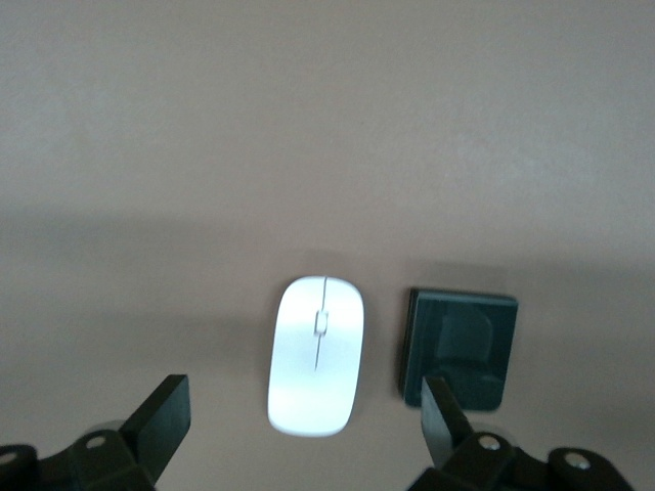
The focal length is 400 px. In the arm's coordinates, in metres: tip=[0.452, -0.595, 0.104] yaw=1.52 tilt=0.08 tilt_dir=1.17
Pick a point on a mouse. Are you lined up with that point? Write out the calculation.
Mouse: pixel (319, 324)
Where the gripper would land: (304, 333)
Offset right in the picture ≈ 0.010 m
Offset up in the picture ≈ 0.006 m
Picture right, in the arm's axes = (cos(yaw), sin(yaw)) = (cos(1.52), sin(1.52)) = (0.051, 0.999)
Picture up, in the arm's axes = (-sin(yaw), cos(yaw)) = (-0.999, 0.051)
Move = offset right · picture right + offset up · picture up = 0.010 · (0.051, 0.999) + 0.006 · (-0.999, 0.051) = (-0.005, 0.010) m
Target = tip + move = (0.452, -0.595) + (-0.005, 0.010) = (0.447, -0.585) m
Length of the move = √((-0.005)² + 0.010²) = 0.011 m
Lined up (within 0.02 m)? 0.011 < 0.02, so yes
